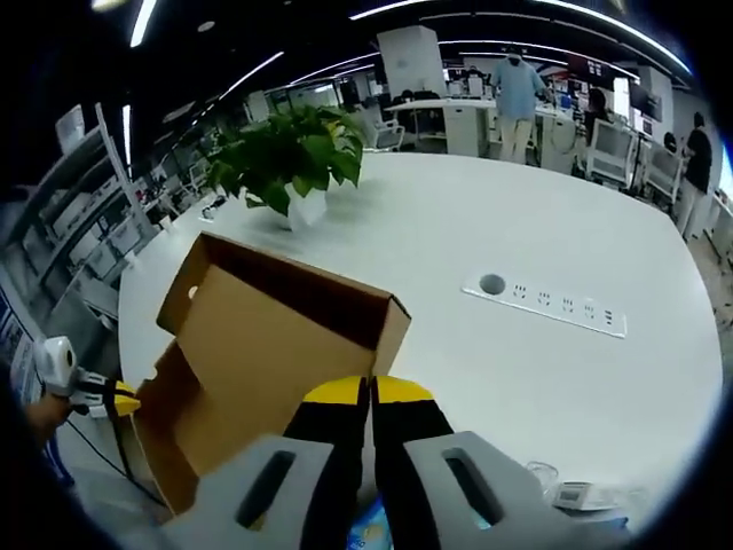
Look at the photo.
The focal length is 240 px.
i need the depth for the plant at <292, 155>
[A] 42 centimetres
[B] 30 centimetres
A
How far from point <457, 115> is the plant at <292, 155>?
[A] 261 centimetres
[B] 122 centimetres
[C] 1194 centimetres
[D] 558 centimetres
A
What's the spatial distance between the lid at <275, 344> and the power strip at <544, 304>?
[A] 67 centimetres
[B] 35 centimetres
B
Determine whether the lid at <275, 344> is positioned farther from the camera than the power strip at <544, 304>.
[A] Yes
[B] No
B
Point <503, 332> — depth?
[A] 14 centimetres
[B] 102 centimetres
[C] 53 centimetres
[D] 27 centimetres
D
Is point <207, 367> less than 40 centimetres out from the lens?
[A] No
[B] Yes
B
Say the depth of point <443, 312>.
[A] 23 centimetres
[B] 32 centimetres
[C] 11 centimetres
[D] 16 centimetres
B
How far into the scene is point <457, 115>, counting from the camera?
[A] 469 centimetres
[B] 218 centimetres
B
